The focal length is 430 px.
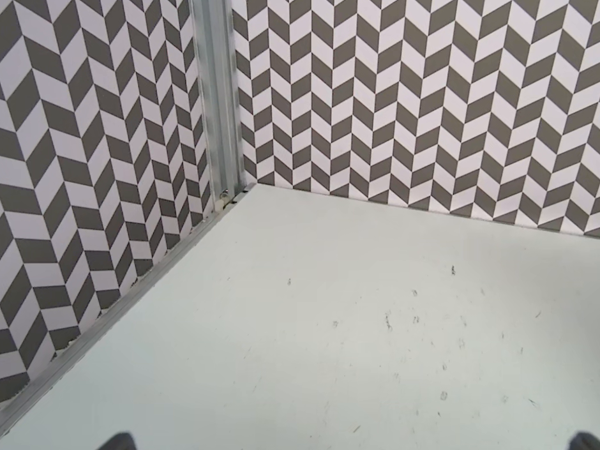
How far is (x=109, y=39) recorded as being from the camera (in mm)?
387

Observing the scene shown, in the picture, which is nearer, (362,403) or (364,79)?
(362,403)

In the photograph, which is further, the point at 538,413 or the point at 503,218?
the point at 503,218

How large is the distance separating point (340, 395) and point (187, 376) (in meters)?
0.101

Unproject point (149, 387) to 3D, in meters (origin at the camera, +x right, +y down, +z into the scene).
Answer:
(-0.093, 0.097, 0.287)

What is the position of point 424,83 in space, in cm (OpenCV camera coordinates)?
(13.9, -14.4, 45.1)

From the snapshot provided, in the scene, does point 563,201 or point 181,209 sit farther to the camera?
point 181,209

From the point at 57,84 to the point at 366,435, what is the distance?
12.81 inches

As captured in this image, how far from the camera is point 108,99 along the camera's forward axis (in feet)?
1.309

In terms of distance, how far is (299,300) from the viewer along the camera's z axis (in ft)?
1.156

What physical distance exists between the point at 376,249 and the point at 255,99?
0.241 m

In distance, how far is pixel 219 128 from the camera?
1.776 feet

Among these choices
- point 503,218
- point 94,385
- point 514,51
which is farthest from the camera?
point 503,218

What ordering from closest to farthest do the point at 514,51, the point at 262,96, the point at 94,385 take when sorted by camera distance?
the point at 94,385
the point at 514,51
the point at 262,96

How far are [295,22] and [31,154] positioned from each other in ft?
0.938

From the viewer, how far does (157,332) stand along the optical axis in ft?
1.073

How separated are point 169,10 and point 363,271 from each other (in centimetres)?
31.9

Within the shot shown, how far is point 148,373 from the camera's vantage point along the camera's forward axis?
296 mm

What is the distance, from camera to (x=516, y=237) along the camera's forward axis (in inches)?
16.77

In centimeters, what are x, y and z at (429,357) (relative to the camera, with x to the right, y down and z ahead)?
(9.3, 8.8, 29.9)

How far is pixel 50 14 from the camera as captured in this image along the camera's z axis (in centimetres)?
33.2

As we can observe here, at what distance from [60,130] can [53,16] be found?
0.079m

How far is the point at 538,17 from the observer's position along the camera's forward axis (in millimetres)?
385
